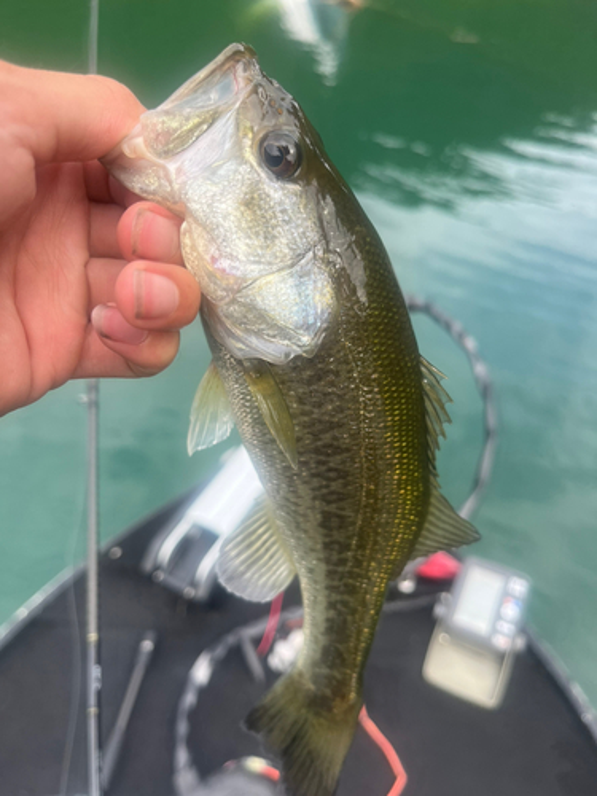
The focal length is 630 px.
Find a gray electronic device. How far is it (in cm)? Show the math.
Position in the image: (478, 632)
Endpoints: (460, 698), (497, 564)
Span in the image = sqrt((497 - 460)**2 + (698 - 564)**2) = 139 px
Actual span ~ 13.0 cm
Depth = focal length * actual span / span in the image = 630 * 13.0 / 139 = 58.9 cm
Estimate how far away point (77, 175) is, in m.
0.397
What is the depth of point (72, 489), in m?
0.854
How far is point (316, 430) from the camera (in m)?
0.365
